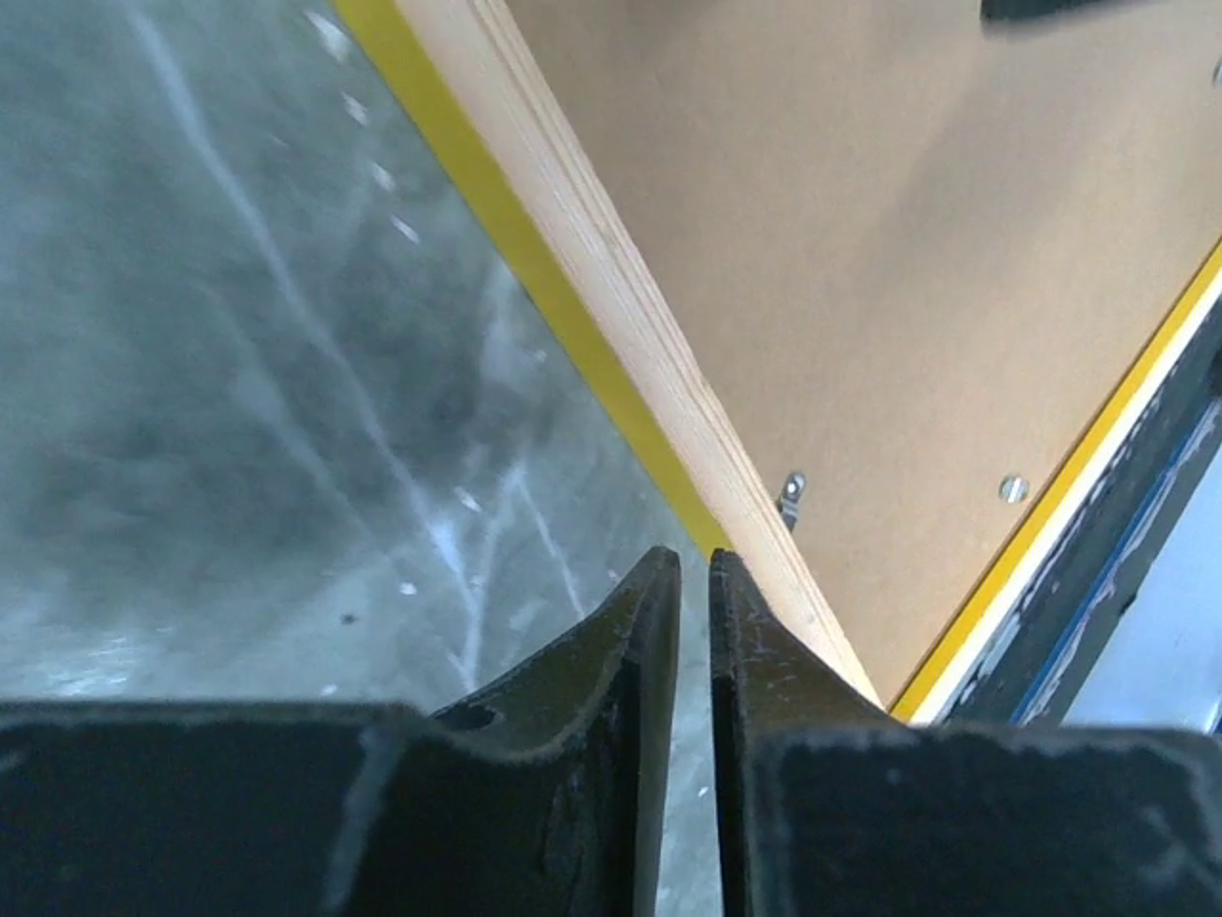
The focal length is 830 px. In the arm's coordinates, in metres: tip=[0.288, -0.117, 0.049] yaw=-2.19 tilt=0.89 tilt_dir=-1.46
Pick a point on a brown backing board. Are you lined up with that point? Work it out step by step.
Brown backing board: at (928, 199)
Going straight down, the gripper lands at: (566, 493)
Offset right in the picture ≈ 0.115 m
Offset up in the picture ≈ 0.060 m
Picture right, in the arm's axes = (cos(yaw), sin(yaw)) = (cos(-2.19), sin(-2.19)) = (-0.580, -0.814)
Picture up, in the arm's axes = (-sin(yaw), cos(yaw)) = (0.814, -0.580)
Move = offset right × picture right + offset up × picture up = 0.115 × (-0.580, -0.814) + 0.060 × (0.814, -0.580) = (-0.018, -0.128) m
Target = tip + move = (0.288, -0.117) + (-0.018, -0.128) = (0.270, -0.245) m
Length of the move = √((-0.018)² + (-0.128)²) = 0.129 m
Lined up (within 0.02 m)? 0.129 ≥ 0.02, so no
